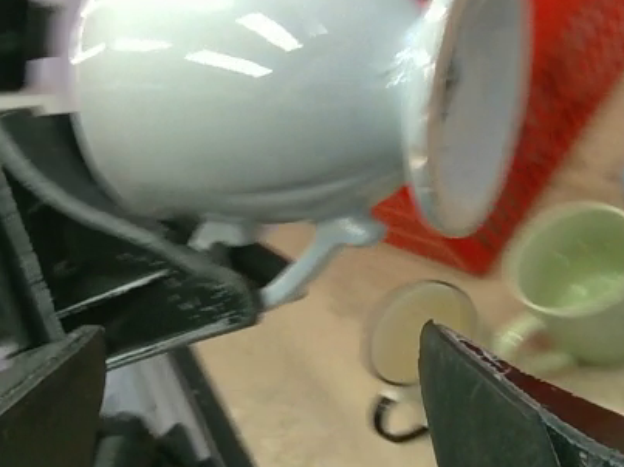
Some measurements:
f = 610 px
distance from camera to the spot at pixel <245, 433>	61.7 centimeters
distance from camera to the spot at pixel <561, 195>	56.5 centimeters
distance from camera to the spot at pixel <477, 259>	53.8 centimeters
distance from camera to the spot at pixel <454, 384>	12.1 centimeters
distance from camera to the spot at pixel <257, 409>	62.8 centimeters
